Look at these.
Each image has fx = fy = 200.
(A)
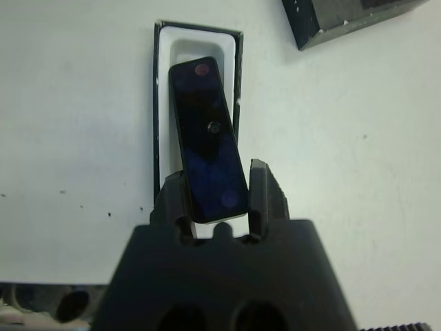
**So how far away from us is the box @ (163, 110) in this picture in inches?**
It's about 4.6 in away.

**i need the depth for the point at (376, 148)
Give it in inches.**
About 6.9 in.

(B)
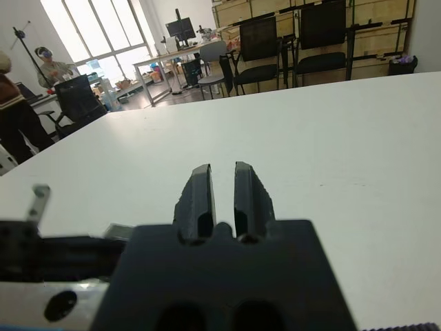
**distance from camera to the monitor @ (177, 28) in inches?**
Roughly 135.6 in from the viewpoint.

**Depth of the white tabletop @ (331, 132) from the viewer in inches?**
Roughly 14.8 in.

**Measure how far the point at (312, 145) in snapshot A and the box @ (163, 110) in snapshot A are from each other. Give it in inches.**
Close to 4.5 in.

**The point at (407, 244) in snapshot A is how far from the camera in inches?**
7.8 in, roughly.

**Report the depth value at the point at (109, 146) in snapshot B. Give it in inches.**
Looks like 23.7 in.

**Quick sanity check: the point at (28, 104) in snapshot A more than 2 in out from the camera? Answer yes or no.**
yes

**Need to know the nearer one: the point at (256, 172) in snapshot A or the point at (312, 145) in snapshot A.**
Pretty sure it's the point at (256, 172) in snapshot A.

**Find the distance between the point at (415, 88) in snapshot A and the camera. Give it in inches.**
About 6.9 in from the camera.

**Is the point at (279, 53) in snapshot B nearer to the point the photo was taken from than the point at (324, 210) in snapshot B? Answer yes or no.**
no

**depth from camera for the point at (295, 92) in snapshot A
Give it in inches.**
Close to 6.1 in.

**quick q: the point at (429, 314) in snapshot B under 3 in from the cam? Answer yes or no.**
no

